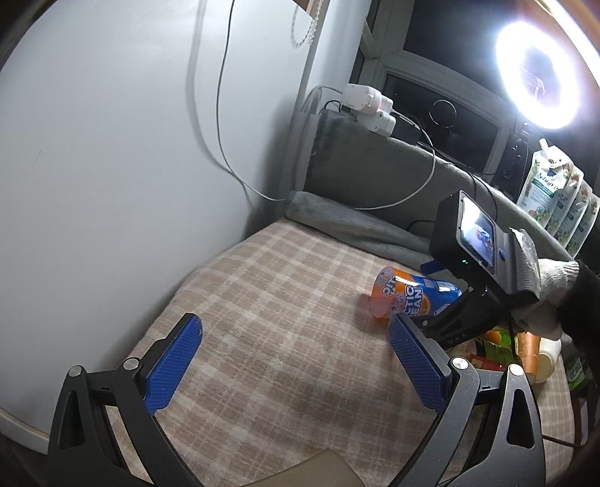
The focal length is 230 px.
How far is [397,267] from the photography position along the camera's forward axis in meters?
0.37

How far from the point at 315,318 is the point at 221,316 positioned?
105 millimetres

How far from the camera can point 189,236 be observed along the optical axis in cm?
28.6

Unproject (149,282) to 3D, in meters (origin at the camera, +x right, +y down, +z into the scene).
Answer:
(-0.181, 0.042, 0.243)

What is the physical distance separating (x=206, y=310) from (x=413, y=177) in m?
0.38

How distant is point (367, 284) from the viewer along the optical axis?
0.32 metres

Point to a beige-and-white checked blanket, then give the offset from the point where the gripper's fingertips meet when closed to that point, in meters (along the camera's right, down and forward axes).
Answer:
[285, 337], offset (-0.010, 0.056, 0.094)

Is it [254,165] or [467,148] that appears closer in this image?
[254,165]

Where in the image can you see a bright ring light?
[538,75]

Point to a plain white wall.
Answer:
[112, 169]

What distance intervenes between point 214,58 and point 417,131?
0.34 metres

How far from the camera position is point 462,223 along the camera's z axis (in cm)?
14.5

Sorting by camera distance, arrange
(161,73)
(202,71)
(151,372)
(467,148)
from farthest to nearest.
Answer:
(467,148), (202,71), (161,73), (151,372)

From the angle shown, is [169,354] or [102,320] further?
[102,320]

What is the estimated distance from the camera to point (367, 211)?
41.9 centimetres

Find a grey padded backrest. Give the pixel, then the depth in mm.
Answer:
(375,176), 382 mm

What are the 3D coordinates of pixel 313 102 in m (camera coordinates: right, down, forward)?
(0.037, -0.303, 0.408)

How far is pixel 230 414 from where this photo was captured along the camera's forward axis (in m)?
0.15

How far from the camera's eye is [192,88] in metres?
0.18

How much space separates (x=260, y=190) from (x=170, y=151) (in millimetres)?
233

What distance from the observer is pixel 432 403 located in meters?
0.06
